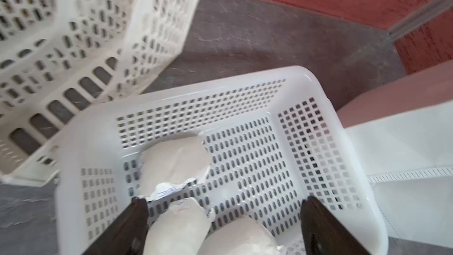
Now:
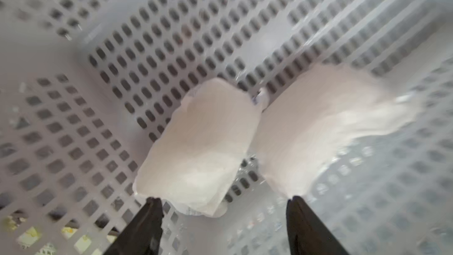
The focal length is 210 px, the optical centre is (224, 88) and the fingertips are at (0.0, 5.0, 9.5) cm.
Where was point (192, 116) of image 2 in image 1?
[177, 217]
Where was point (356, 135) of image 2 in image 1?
out of view
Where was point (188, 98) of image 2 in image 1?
[178, 205]
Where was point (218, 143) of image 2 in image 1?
[186, 238]
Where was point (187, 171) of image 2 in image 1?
out of view
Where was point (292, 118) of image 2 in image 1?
[232, 237]
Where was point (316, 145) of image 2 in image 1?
out of view
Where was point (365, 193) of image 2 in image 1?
out of view
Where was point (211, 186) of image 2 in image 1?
out of view
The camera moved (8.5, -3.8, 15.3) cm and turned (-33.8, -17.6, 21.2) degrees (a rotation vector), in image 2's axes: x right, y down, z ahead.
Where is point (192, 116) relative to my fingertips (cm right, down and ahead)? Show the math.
Match in image 1: (177, 217)
Lens distortion: small
With the camera's turn undone = (177, 217) rotated by (33.8, 17.6, -21.2) degrees = (266, 77)
Shift in x = 266 - 192 = 74 px
Pixels from centre = 266 - 224 = 42 px
Depth = (focal length · move right - pixels from centre · move ahead) / shift = (210 · 8.5 - 42 · 15.3) / 74 = (1785 - 642.6) / 74 = 1142.4 / 74 = 15.4 cm
Right of the camera ≈ -2.3 cm
Down from the camera ≈ 1.9 cm
From the fingertips = (right, down, depth) - fingertips = (-2.3, 1.9, 15.4) - (0.0, 5.0, 9.5) = (-2.3, -3.1, 5.9) cm
Is that point where the fingertips would close? no
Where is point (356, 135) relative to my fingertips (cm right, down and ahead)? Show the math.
Match in image 1: out of view, so can't triangulate
Depth ≈ 13.1 cm
Right of the camera ≈ 8.3 cm
Down from the camera ≈ 2.7 cm
From the fingertips = (right, down, depth) - fingertips = (8.3, 2.7, 13.1) - (0.0, 5.0, 9.5) = (8.3, -2.3, 3.6) cm
Is that point where the fingertips would close? no
